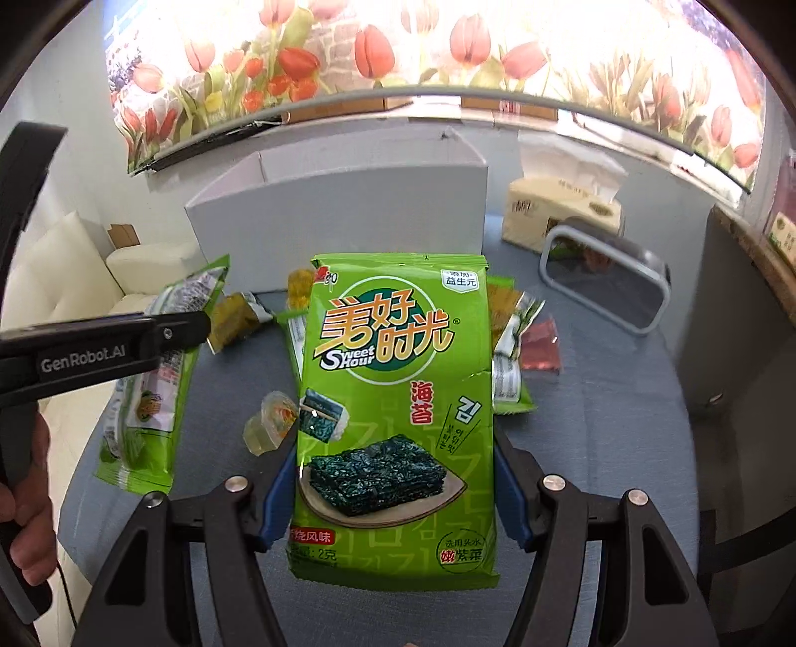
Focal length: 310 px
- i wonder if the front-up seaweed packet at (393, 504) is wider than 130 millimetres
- Nope
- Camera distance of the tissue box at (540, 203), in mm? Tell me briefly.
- I'd say 276 millimetres.
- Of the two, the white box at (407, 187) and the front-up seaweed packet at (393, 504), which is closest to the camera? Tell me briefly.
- The front-up seaweed packet is the nearer one.
